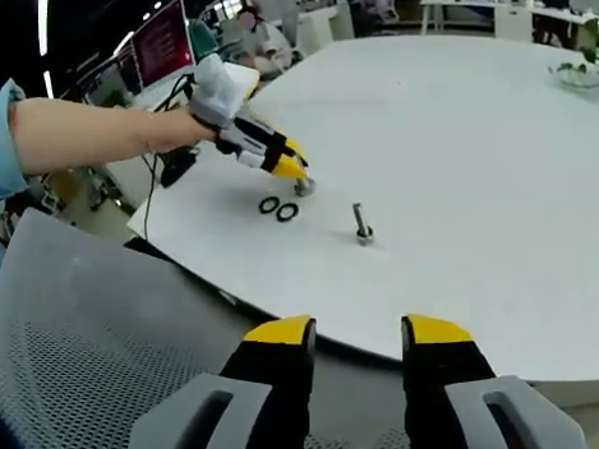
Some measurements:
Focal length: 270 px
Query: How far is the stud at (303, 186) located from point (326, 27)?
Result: 373.8cm
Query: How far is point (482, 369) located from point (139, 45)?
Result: 115.3cm
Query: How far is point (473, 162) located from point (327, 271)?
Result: 26.3cm
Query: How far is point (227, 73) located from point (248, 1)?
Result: 603.3cm
